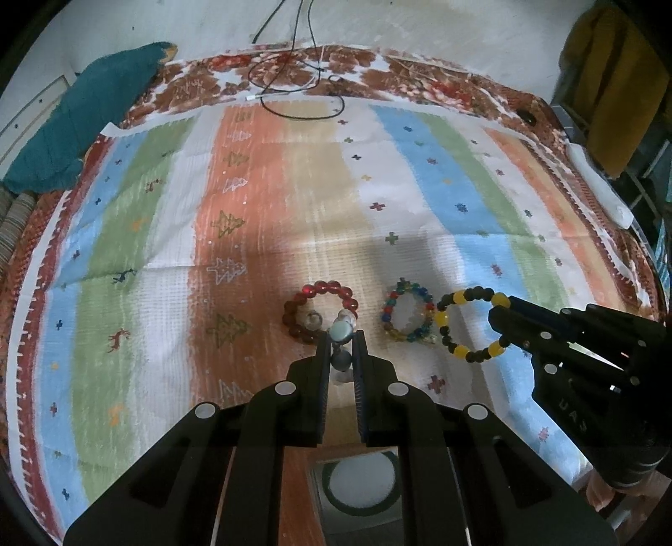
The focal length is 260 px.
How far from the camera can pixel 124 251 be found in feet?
0.803

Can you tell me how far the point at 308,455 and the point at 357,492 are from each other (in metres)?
0.057

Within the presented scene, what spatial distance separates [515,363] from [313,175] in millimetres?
361

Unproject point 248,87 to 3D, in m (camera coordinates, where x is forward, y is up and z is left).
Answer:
(0.475, 0.464, 0.227)

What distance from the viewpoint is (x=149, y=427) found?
16.0cm

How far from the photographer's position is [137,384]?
178 mm

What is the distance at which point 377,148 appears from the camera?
400 mm

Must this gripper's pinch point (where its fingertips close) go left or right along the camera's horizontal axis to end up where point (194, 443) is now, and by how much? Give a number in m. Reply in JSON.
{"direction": "left", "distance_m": 0.037}

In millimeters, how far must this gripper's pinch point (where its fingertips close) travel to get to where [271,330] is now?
122

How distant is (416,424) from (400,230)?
272 millimetres

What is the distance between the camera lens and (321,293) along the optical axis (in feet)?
0.852

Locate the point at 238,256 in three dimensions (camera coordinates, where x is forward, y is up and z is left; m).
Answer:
(0.267, 0.023, 0.112)

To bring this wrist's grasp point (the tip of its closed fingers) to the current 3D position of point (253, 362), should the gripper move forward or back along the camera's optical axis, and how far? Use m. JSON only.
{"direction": "forward", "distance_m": 0.083}

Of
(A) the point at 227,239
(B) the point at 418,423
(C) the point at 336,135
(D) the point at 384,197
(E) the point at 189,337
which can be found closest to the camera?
(B) the point at 418,423

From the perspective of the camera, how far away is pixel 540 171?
1.698 ft

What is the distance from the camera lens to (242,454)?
4.6 cm

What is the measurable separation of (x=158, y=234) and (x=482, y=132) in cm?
75.2

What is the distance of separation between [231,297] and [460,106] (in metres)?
0.805

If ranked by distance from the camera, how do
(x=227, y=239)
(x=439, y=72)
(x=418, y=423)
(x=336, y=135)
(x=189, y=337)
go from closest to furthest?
(x=418, y=423)
(x=189, y=337)
(x=227, y=239)
(x=336, y=135)
(x=439, y=72)

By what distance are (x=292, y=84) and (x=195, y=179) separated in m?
0.399

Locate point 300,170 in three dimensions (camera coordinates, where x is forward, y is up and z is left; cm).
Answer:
(34.7, 15.4, 5.9)

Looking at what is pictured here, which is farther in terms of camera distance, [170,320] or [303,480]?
[170,320]

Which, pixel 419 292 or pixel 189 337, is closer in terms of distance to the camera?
pixel 189 337

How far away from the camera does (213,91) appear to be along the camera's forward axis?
1.524 feet

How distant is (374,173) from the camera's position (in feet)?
1.191

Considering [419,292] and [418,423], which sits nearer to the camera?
[418,423]

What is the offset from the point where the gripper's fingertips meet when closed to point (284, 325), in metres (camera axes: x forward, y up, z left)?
(0.107, -0.011, 0.053)
